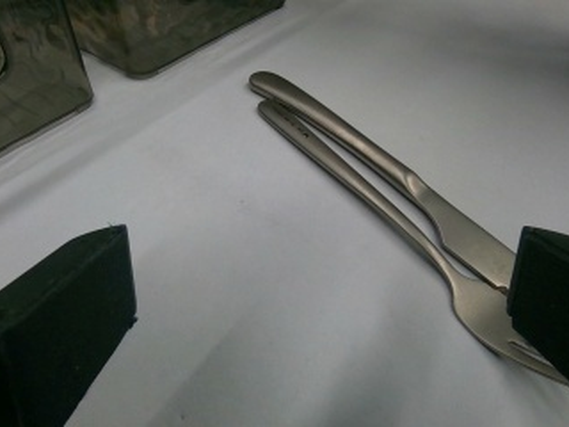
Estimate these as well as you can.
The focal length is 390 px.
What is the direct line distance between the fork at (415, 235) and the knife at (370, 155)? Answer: 0.047 m
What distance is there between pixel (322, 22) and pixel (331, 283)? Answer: 0.223 m
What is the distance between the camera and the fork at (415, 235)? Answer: 0.156 m
